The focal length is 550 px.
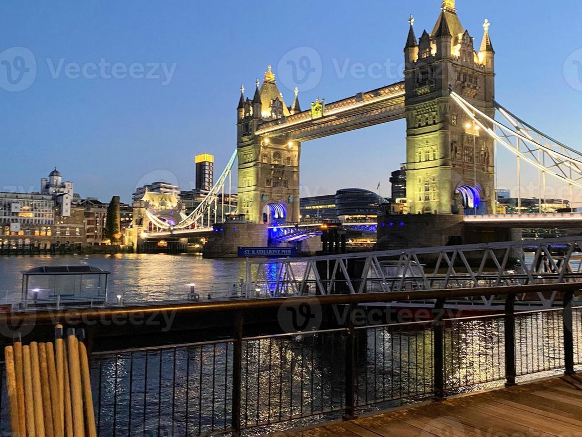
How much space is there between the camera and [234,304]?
13.7 feet

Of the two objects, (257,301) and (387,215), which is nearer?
(257,301)

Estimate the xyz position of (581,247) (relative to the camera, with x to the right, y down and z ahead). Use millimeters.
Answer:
(8430, 848, 15959)

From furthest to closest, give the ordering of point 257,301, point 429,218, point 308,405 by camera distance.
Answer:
point 429,218 → point 308,405 → point 257,301

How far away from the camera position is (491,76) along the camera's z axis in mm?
64511

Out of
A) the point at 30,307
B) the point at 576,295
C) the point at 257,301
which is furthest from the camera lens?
the point at 576,295

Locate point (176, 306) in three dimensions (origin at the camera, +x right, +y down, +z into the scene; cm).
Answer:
(-83, 63, 400)

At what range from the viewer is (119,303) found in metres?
22.1

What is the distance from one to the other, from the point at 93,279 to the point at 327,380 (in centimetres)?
1279

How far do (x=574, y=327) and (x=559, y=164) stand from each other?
3905 centimetres

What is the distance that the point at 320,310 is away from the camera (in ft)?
72.8

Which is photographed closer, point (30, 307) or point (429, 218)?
point (30, 307)

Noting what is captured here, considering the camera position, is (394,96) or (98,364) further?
(394,96)

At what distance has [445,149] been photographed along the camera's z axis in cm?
6053

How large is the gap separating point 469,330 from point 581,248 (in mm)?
7588

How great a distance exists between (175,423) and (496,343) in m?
12.9

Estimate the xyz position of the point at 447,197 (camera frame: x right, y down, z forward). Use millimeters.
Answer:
(16832, -2280, 58997)

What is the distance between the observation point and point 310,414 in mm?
4963

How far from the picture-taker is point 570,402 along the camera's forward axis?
5.36 m

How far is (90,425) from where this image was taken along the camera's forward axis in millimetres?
3047

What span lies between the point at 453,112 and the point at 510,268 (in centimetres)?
1883

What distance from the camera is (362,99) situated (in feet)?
237

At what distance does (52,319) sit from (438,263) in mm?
17618
